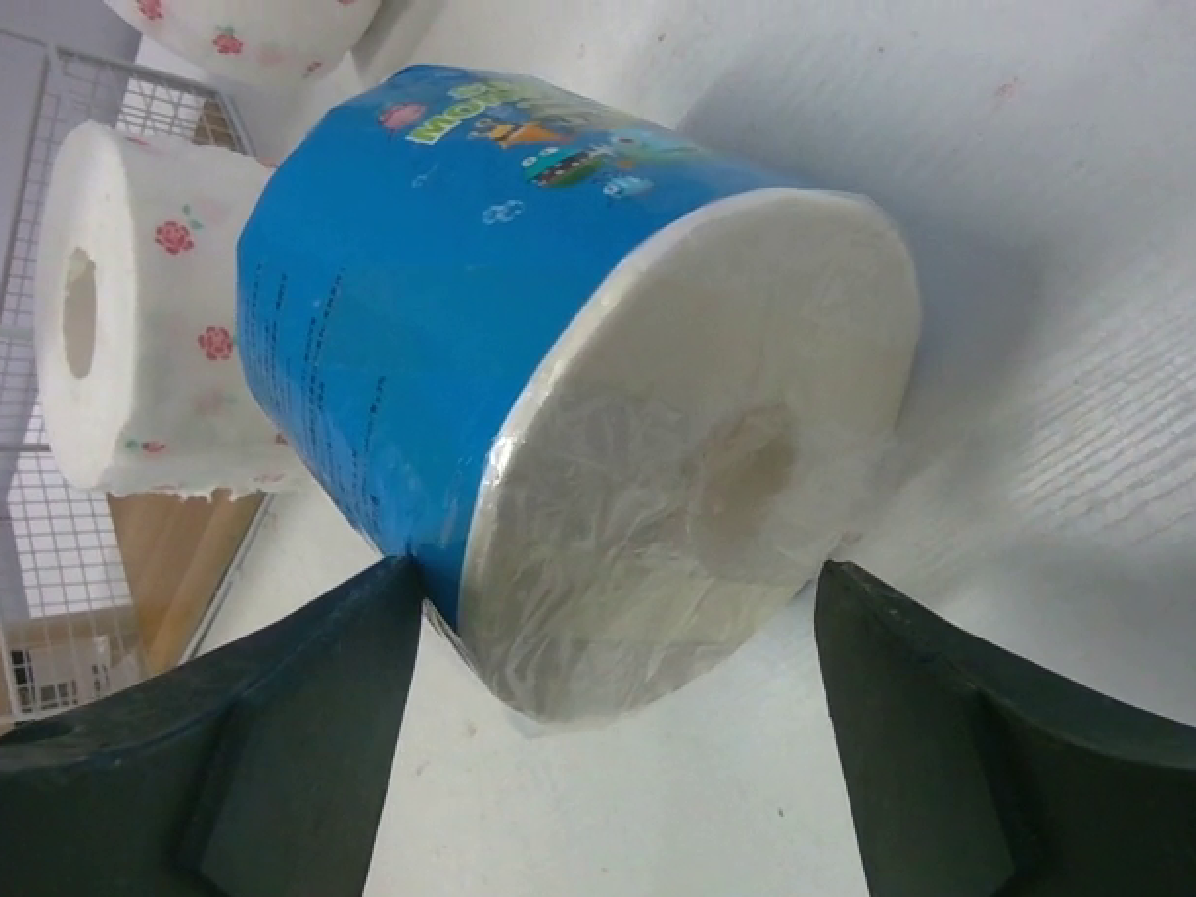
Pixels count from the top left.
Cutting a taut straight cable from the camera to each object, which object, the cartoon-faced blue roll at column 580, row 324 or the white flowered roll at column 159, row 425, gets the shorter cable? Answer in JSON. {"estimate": "the cartoon-faced blue roll"}
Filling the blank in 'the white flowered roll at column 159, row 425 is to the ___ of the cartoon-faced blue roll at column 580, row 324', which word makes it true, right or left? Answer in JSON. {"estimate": "left"}
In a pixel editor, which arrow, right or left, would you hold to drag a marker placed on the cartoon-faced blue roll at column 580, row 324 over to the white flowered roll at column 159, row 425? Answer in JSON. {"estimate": "left"}
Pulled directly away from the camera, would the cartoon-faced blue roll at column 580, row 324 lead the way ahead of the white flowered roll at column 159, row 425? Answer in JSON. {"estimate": "no"}
